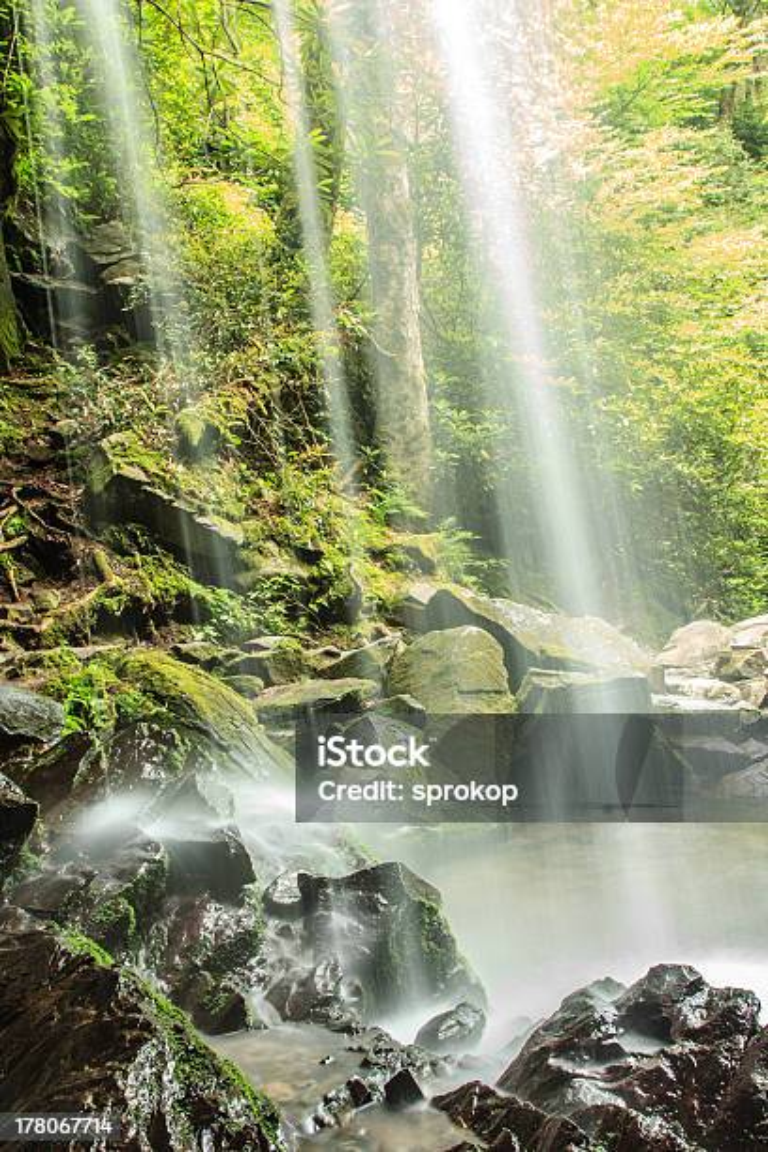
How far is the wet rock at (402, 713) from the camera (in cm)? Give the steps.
Endpoints: (378, 703), (426, 721)
Actual size ≈ 34.1 cm
Apparent size = √((426 - 378)² + (721 - 703)²) = 51 px
Focal length ≈ 900 px
Distance from the camera = focal length · actual size / apparent size = 900 · 34.1 / 51 = 601.8 cm
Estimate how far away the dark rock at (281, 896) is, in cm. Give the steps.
Endpoints: (286, 872), (286, 921)
Actual size ≈ 20.2 cm
Apparent size = 921 - 872 = 49 px
Distance from the camera = focal length · actual size / apparent size = 900 · 20.2 / 49 = 371.0 cm
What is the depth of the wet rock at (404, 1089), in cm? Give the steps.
Endpoints: (403, 1068), (403, 1110)
Actual size ≈ 12.0 cm
Apparent size = 1110 - 1068 = 42 px
Distance from the camera = focal length · actual size / apparent size = 900 · 12.0 / 42 = 257.1 cm
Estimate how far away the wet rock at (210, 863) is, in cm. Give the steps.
Endpoints: (167, 872), (255, 872)
Actual size ≈ 34.9 cm
Apparent size = 255 - 167 = 88 px
Distance from the camera = focal length · actual size / apparent size = 900 · 34.9 / 88 = 356.9 cm
